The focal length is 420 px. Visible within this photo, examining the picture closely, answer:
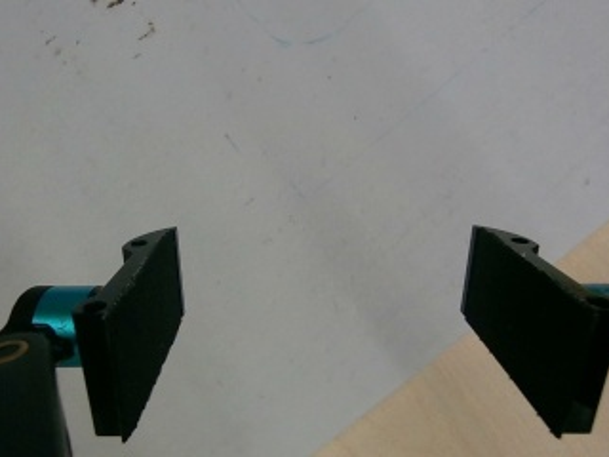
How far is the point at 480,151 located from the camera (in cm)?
26.1

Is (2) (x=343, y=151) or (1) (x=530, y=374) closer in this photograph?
(1) (x=530, y=374)

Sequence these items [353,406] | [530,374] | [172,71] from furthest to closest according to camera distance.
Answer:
[172,71] → [353,406] → [530,374]

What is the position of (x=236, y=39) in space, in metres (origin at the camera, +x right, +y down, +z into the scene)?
(-0.045, -0.125, 0.270)

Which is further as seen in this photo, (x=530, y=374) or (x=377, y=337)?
(x=377, y=337)

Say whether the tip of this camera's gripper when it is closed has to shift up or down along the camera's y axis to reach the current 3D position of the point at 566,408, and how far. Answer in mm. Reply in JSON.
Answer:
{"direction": "down", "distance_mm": 24}

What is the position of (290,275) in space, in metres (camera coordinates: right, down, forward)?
(-0.009, 0.029, 0.256)

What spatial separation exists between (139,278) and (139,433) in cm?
22.1

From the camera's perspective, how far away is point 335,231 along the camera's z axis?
0.258 m

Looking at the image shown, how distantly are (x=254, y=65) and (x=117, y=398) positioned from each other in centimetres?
24.4

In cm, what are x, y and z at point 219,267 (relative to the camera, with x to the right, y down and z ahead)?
(-5.4, 2.5, 25.8)

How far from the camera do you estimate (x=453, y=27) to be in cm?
26.8

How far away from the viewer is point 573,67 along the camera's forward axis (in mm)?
265

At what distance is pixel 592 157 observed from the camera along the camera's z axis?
0.260 m

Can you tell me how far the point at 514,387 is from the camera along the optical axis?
251mm

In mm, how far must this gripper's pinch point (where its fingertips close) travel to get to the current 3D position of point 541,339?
56

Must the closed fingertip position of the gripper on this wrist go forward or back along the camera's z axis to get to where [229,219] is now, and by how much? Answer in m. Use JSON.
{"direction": "forward", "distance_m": 0.147}

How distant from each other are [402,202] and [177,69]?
0.170 metres

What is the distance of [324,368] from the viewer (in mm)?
251

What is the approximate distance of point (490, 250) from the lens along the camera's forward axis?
9.6cm

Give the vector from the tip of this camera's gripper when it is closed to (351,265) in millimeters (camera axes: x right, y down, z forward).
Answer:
(26, 16, 144)

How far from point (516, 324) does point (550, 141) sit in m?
0.218

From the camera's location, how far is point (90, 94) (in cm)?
27.0

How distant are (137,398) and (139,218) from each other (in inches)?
8.16

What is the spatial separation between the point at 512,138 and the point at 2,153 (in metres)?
0.334

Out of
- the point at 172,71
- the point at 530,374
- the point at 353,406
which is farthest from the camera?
the point at 172,71
